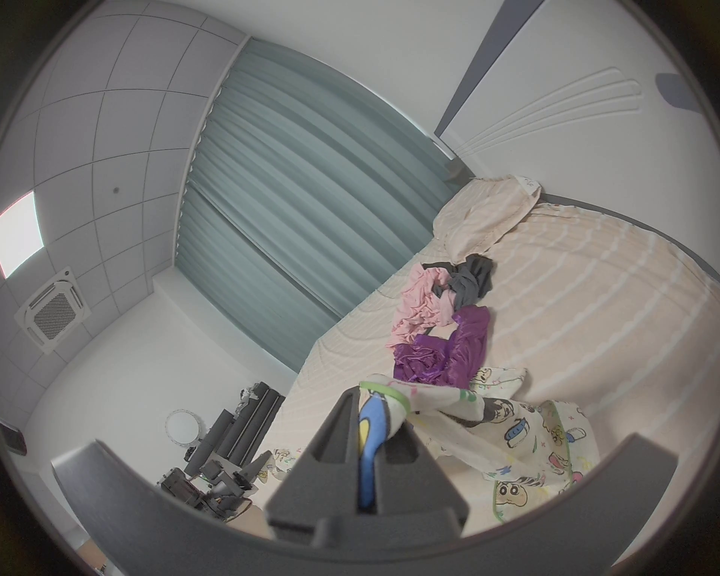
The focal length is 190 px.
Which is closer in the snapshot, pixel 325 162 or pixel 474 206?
pixel 474 206

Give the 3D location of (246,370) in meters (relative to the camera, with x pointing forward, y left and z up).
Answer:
(2.466, 1.647, -1.196)

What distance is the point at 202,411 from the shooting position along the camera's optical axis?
194.3 cm

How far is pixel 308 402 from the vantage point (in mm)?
960

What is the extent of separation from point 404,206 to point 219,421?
3.15m

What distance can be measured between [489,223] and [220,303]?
325.4cm

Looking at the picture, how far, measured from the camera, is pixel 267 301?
2.23m

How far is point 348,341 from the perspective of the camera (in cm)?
117.8

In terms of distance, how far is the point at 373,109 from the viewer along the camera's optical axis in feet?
3.63

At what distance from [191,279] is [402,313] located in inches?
135.19

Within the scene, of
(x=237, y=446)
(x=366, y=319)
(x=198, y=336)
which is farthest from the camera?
(x=198, y=336)

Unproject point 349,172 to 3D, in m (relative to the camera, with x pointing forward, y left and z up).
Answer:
(1.359, 0.073, 0.897)

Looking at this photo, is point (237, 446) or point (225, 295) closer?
point (237, 446)

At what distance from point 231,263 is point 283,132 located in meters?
1.58

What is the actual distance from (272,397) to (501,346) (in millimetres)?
3001

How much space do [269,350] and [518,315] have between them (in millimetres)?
3097

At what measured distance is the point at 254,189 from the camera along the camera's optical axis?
158.5cm

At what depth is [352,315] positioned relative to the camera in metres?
1.50

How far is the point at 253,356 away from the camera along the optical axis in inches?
103.72

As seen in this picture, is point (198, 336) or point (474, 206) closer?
point (474, 206)

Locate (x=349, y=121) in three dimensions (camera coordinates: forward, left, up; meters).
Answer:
(1.177, 0.069, 1.255)

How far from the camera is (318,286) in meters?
1.94

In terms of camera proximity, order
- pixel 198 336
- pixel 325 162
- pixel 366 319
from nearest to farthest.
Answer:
pixel 366 319 < pixel 325 162 < pixel 198 336
